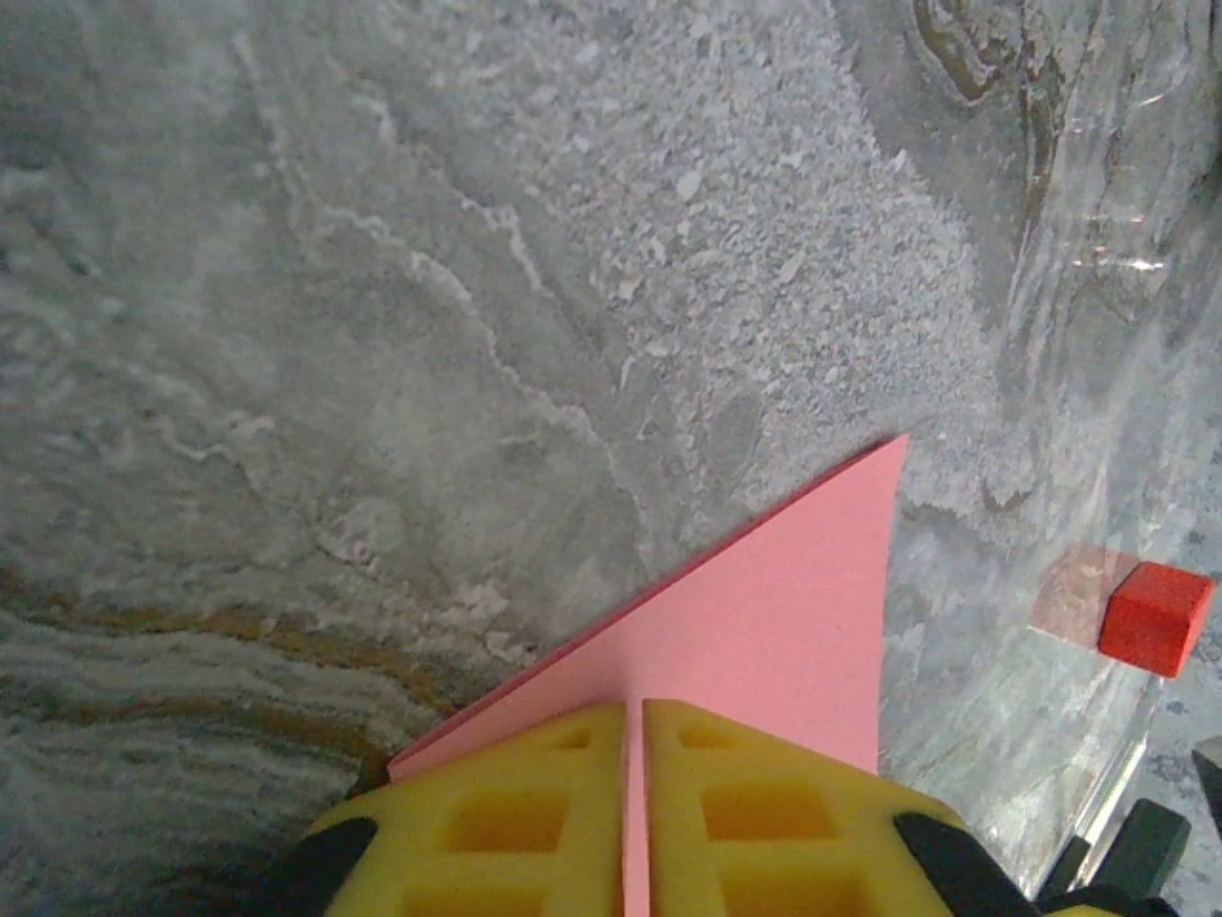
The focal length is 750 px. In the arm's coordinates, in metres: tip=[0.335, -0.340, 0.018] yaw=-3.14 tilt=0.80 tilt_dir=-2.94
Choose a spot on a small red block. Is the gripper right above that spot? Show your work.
Small red block: at (1159, 606)
Spot straight below the gripper: (615, 731)
Gap right in the picture: about 0.310 m
Gap up in the picture: about -0.096 m, ignoring height (the point only appears above the landing spot because of the viewpoint)
Picture right, in the arm's axes = (cos(yaw), sin(yaw)) = (cos(-3.14), sin(-3.14)) = (-1.000, -0.002)
Picture up, in the arm's axes = (-sin(yaw), cos(yaw)) = (0.002, -1.000)
Move = gap right * picture right + gap up * picture up = 0.310 * (-1.000, -0.002) + (-0.096) * (0.002, -1.000) = (-0.310, 0.095) m
New position = tip + move = (0.335, -0.340) + (-0.310, 0.095) = (0.025, -0.245) m
Length of the move = sqrt((-0.310)^2 + 0.095^2) = 0.324 m
Lined up (within 0.02 m)? 0.324 >= 0.02, so no
